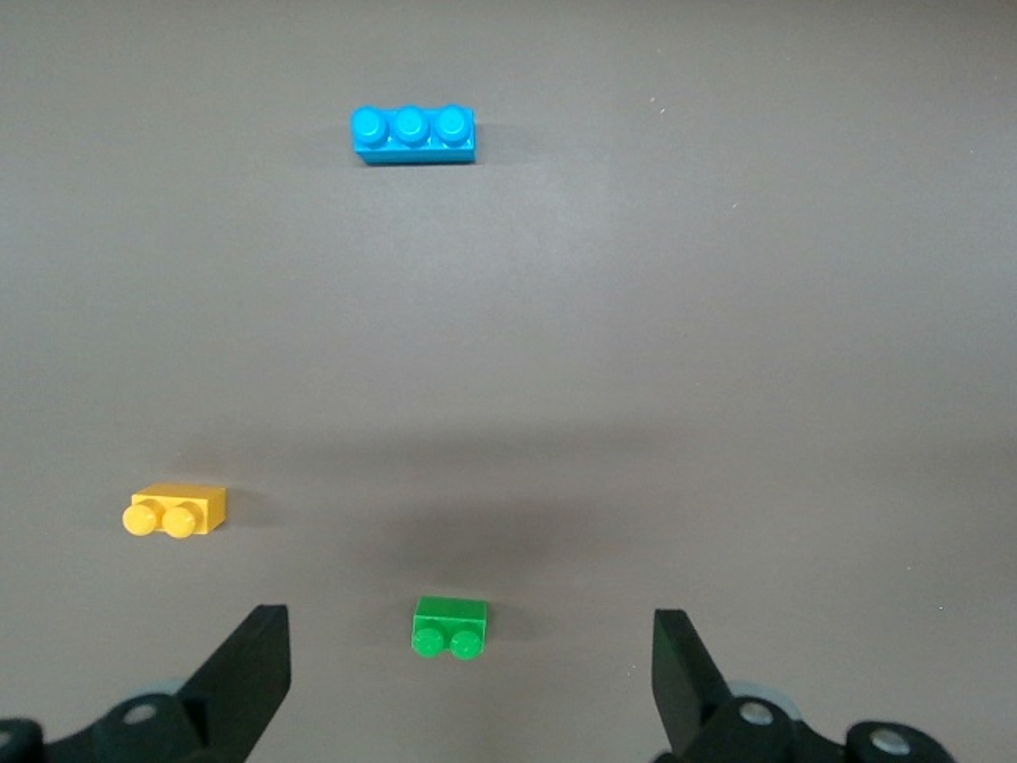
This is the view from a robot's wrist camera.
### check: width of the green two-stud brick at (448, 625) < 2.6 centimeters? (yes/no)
No

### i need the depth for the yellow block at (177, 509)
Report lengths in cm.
49.5 centimeters

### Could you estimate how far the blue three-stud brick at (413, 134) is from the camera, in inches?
18.2 inches

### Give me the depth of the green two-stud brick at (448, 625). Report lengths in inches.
20.9 inches

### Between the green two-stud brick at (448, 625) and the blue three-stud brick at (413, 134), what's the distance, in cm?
40.2 centimeters

